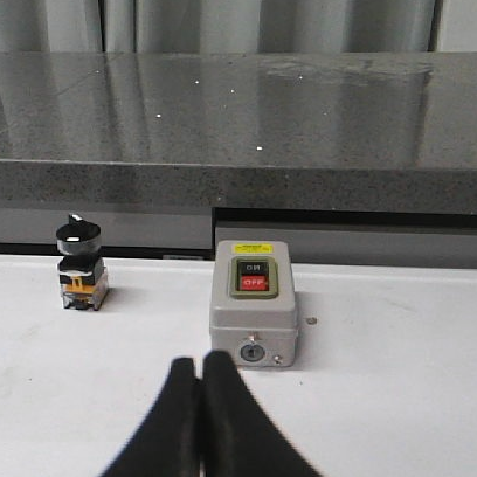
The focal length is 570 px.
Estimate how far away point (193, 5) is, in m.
1.09
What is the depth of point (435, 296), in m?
0.48
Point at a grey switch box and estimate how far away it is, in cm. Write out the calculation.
Location: (253, 298)
Edge pixels: (211, 303), (295, 303)
Apparent size = 295 - 211 = 84 px
Actual size ≈ 5.6 cm
Distance = focal length · actual size / apparent size = 570 · 5.6 / 84 = 38.0 cm
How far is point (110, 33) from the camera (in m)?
1.07
